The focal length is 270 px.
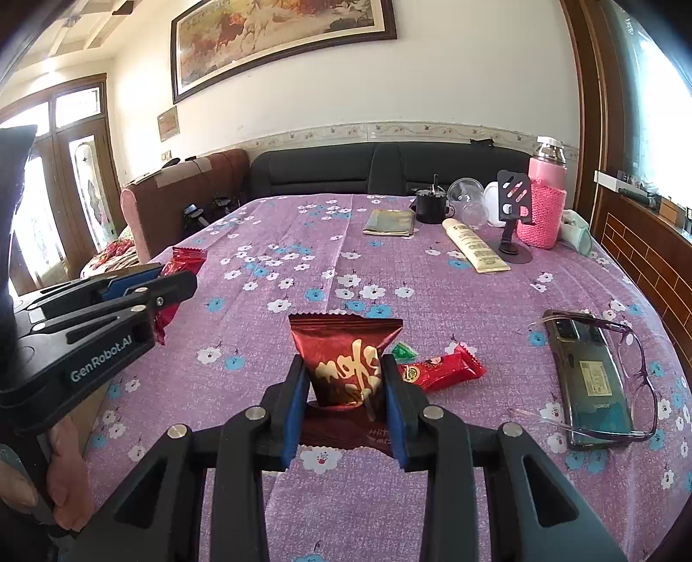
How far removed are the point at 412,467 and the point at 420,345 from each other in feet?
0.548

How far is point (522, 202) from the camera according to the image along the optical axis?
1.022 ft

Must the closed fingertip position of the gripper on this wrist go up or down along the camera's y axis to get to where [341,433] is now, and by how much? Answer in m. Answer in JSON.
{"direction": "down", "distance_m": 0.022}

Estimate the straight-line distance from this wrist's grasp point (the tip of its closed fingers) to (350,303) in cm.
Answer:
15.3

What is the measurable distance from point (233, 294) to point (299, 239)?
0.166 m

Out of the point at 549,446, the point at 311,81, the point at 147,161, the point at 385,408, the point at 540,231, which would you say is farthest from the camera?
the point at 147,161

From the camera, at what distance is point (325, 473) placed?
5.40 inches

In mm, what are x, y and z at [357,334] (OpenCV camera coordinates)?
(5, 18, 114)

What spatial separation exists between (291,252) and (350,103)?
4.854 ft

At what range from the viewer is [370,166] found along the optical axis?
1.334 meters

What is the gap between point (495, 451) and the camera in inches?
2.37

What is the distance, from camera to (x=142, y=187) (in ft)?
3.156

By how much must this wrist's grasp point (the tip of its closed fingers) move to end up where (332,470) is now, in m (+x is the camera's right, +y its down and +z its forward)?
(-0.009, 0.074, 0.010)

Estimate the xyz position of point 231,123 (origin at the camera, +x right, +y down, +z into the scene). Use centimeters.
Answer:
(-86.9, -129.4, 159.5)

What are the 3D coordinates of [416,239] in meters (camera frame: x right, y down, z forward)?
(0.112, -0.083, 0.400)

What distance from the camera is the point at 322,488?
12.8 centimetres

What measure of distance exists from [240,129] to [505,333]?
2104mm

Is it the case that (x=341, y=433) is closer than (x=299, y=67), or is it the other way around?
(x=341, y=433)

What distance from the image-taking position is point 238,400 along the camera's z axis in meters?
0.186

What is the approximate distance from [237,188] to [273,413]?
1.839m

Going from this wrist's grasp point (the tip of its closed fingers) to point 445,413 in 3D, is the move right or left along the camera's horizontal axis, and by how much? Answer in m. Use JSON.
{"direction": "right", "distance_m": 0.032}

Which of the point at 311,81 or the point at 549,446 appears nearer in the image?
the point at 549,446

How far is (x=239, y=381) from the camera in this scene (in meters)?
0.202

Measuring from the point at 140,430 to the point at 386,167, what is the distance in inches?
56.68

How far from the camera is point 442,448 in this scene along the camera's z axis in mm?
60

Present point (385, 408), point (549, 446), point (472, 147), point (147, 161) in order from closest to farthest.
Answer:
point (385, 408) → point (549, 446) → point (472, 147) → point (147, 161)

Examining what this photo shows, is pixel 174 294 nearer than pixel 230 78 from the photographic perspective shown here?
Yes
